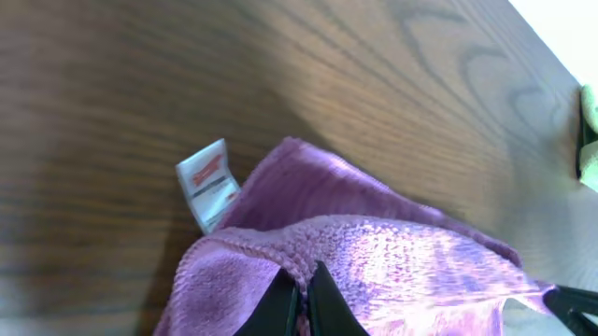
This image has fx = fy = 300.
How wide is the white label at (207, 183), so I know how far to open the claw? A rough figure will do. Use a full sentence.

The width across the white label at (207, 183) works out to 22 millimetres.

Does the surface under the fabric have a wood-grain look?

Yes, the surface has a wood-grain look.

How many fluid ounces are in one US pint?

There are 16 US fluid ounces in one US pint.

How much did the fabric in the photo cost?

The photo can't tell me what the fabric cost.

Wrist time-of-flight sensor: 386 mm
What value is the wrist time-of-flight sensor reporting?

The wrist time-of-flight sensor is reporting 386 mm.

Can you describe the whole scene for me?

A crumpled purple-pink cloth with a small white tag lies on a brown wood-grain surface. Dark gripper parts are at the bottom and right edges, and something green and black is partly in view at the right.

